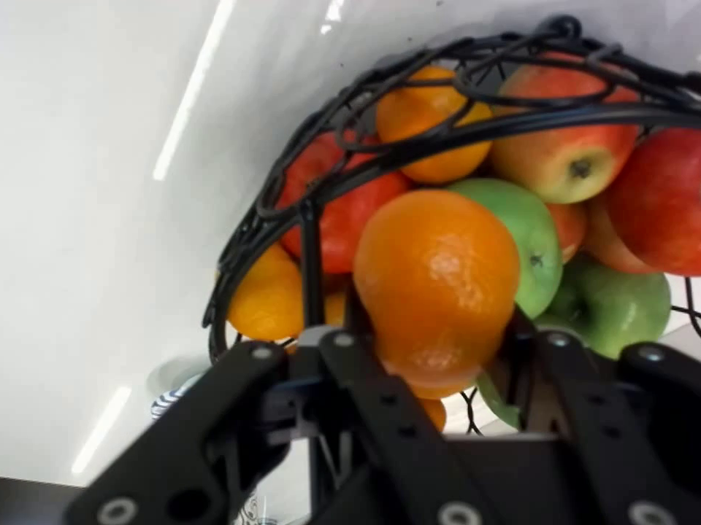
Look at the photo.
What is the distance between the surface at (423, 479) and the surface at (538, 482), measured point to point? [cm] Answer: The real-world distance between the surface at (423, 479) and the surface at (538, 482) is approximately 2.4cm.
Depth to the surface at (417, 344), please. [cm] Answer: The camera's distance to the surface at (417, 344) comes out to 14.5cm.
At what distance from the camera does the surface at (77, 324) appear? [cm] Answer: The depth of the surface at (77, 324) is 43.1cm.
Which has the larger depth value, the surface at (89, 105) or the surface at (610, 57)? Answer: In this photo, of the surface at (89, 105) and the surface at (610, 57), the more distant one is the surface at (89, 105).
